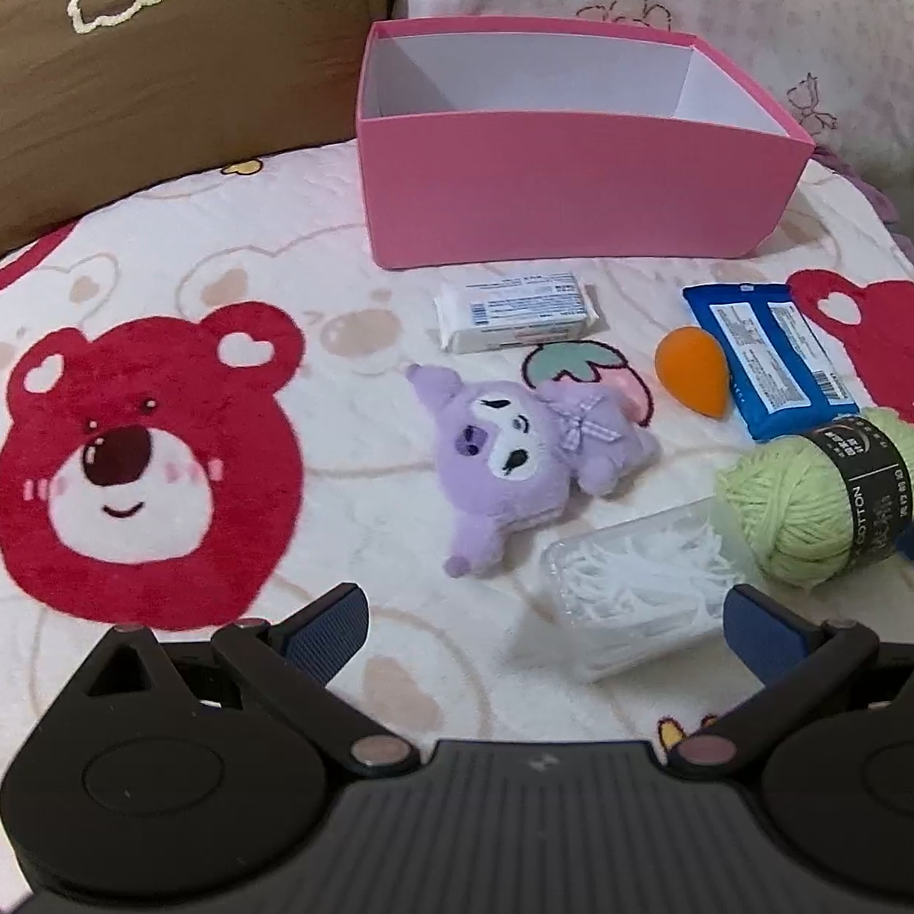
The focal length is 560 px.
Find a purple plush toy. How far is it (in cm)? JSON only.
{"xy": [512, 448], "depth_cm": 24.2}
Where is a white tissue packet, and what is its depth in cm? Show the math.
Location: (520, 310)
Opposite edges: (439, 321), (590, 302)
Size in pixels = sqrt((590 - 439)^2 + (321 - 302)^2) = 152 px
Real size: about 8.7 cm
Depth = focal length * real size / size in pixels = 560 * 8.7 / 152 = 32.1 cm
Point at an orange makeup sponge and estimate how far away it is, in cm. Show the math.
Location: (690, 361)
Opposite edges: (664, 337), (729, 402)
Size in pixels = sqrt((729 - 664)^2 + (402 - 337)^2) = 92 px
Real size: about 5.1 cm
Depth = focal length * real size / size in pixels = 560 * 5.1 / 92 = 31.0 cm
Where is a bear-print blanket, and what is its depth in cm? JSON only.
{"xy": [185, 432], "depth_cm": 26.0}
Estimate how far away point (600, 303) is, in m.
0.34
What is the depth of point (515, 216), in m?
0.31
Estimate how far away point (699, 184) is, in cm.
31.0
